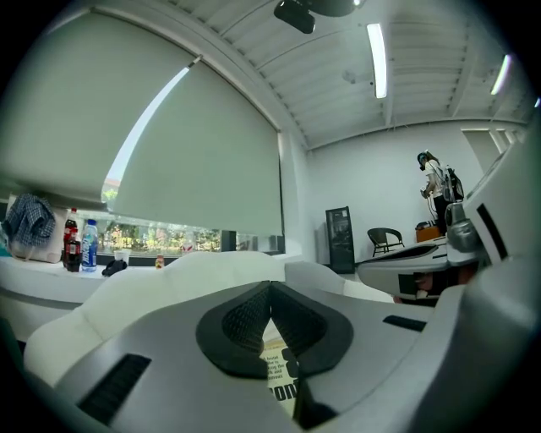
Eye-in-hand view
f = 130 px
Which of the spot at <161, 196> and the spot at <370, 178> is the camera farther from?
A. the spot at <161, 196> B. the spot at <370, 178>
B
Camera distance of the spot at <346, 184>?
A. 2.35 m B. 1.66 m
A
What is the depth value of the spot at <225, 273>?
A. 0.67 m B. 0.40 m C. 0.15 m D. 0.24 m
B
What's the distance from my viewpoint to the spot at <185, 183>?
A. 0.48 m B. 0.73 m
B
